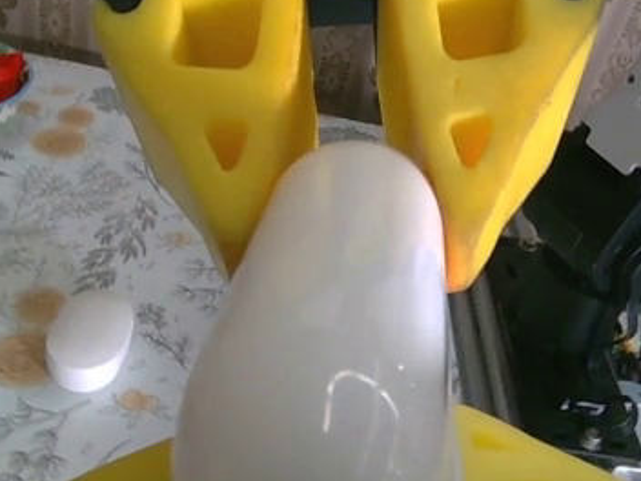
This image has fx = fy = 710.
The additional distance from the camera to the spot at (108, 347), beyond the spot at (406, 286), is twelve inches.
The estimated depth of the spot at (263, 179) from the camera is three inches.
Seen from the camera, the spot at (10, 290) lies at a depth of seventeen inches.
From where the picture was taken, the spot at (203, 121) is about three inches away.
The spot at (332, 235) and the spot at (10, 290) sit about sixteen inches from each other.
